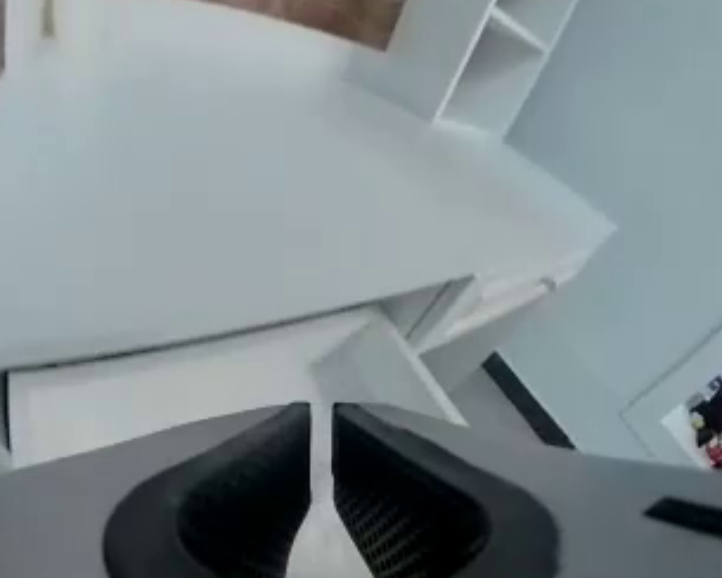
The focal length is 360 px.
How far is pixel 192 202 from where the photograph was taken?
8.61 inches

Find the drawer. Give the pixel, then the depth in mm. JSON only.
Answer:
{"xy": [185, 387], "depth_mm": 275}

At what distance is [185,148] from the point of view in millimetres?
260

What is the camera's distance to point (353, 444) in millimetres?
102

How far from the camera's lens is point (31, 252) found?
138mm

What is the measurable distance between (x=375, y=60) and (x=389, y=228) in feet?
2.00

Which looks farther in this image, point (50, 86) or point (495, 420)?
point (495, 420)

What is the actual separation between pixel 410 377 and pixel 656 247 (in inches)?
38.22

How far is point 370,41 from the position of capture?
740 mm

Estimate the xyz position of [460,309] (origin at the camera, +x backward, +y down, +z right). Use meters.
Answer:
(-0.391, 0.023, 0.108)

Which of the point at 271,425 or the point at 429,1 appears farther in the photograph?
the point at 429,1

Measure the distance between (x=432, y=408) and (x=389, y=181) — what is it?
232 millimetres

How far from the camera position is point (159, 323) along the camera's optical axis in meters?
0.15

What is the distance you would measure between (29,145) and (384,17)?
82.2 centimetres

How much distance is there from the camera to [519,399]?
122.8 cm

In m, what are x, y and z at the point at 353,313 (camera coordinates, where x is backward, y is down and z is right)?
(-0.369, 0.026, -0.007)

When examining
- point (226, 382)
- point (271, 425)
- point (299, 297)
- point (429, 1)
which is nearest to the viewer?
point (271, 425)

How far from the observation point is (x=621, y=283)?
3.172 feet
